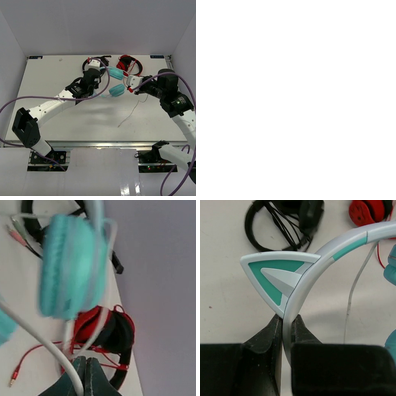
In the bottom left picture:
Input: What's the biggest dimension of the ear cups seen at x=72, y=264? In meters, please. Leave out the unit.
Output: 0.084
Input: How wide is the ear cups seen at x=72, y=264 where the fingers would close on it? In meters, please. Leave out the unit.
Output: 0.055
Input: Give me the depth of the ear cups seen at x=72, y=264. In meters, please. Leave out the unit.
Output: 0.230
